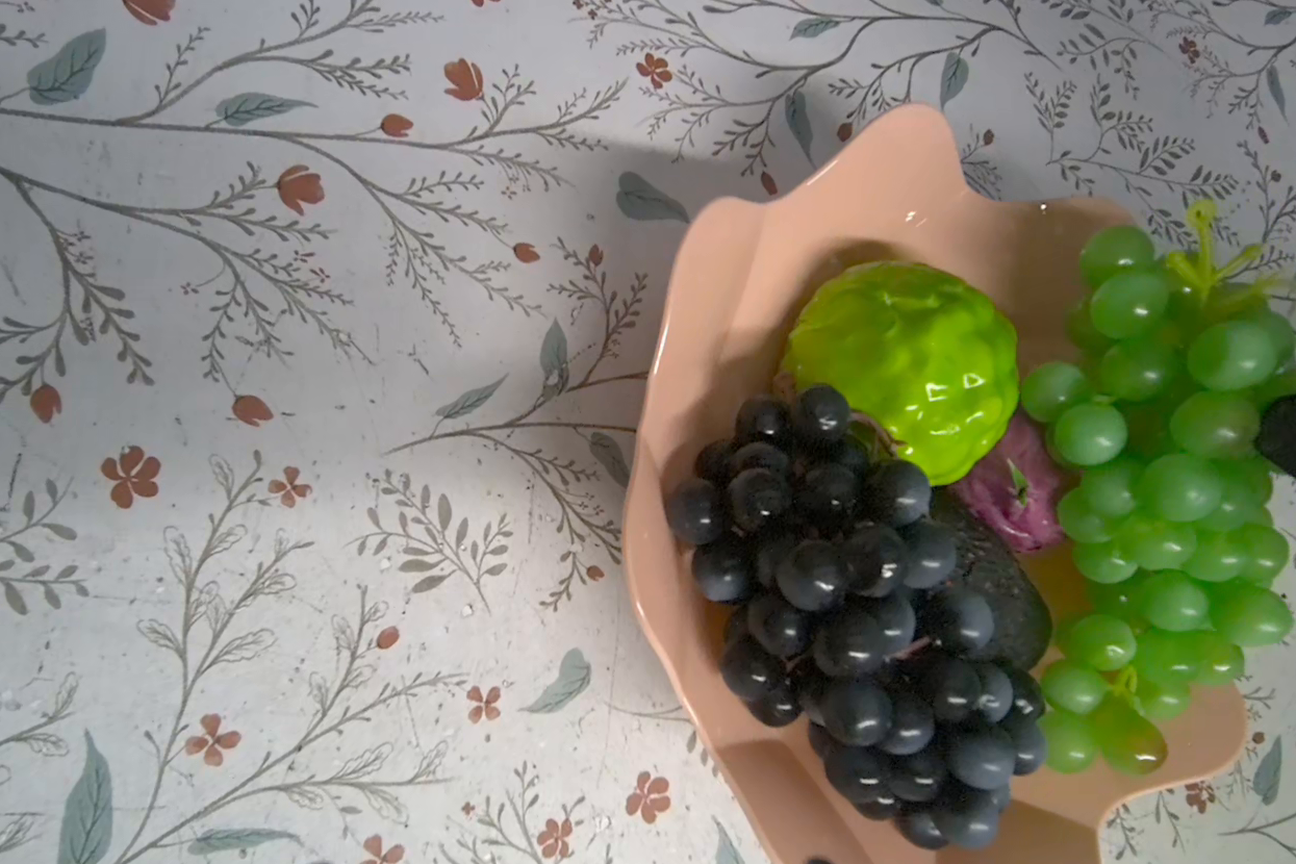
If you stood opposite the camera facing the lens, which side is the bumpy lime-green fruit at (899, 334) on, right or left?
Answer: left
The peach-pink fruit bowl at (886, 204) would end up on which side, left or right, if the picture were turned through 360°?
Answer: right
